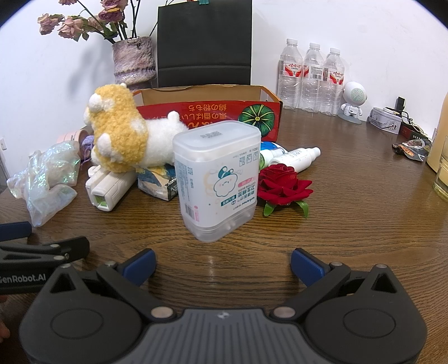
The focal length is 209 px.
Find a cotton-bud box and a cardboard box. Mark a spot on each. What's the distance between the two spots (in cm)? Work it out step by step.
Cotton-bud box: pixel (217, 179), depth ≈ 13.9 cm
Cardboard box: pixel (210, 112), depth ≈ 30.8 cm
Offset across the image ≈ 12.8 cm
Depth offset = 30.8 - 13.9 = 16.9 cm
Total distance = √(offset across the image² + depth offset²) = √(12.8² + 16.9²) = 21.2 cm
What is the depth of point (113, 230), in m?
0.18
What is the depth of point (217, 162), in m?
0.13
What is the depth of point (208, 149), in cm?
12.6
